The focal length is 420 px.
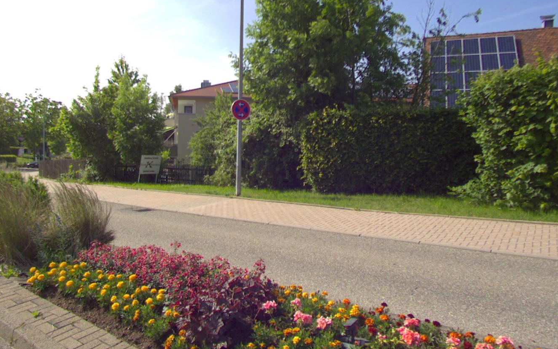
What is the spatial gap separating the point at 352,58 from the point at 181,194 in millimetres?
6975

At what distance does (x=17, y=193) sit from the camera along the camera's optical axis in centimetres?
556

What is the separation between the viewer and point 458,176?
1139 cm

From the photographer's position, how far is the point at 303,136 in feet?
41.1

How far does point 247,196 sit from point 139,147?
23.6 ft

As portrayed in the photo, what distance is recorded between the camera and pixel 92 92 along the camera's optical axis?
19691 millimetres

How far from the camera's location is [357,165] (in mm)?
11871

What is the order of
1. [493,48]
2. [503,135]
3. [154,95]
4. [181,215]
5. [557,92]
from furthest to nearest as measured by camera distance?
[493,48], [154,95], [181,215], [503,135], [557,92]

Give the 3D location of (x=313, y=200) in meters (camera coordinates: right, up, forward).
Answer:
(0.91, -0.68, 11.76)

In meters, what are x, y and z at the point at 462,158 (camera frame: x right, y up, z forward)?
(4.71, 0.43, 11.49)

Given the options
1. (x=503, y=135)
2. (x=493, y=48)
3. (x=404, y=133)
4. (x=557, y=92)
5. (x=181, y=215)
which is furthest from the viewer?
(x=493, y=48)

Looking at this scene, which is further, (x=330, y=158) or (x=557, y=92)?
(x=330, y=158)

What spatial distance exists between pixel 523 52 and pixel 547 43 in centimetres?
155

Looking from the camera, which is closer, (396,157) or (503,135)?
(503,135)

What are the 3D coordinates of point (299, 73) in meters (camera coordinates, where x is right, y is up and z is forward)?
(0.64, 3.16, 13.49)

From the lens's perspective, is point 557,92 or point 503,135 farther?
point 503,135

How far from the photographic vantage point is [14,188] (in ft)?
18.2

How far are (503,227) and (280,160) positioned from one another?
7.20 meters

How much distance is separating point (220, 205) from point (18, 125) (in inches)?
2968

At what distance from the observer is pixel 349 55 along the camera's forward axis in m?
12.8

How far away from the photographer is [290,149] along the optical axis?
46.1 feet

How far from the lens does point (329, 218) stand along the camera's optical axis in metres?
9.50

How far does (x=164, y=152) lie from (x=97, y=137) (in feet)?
10.6
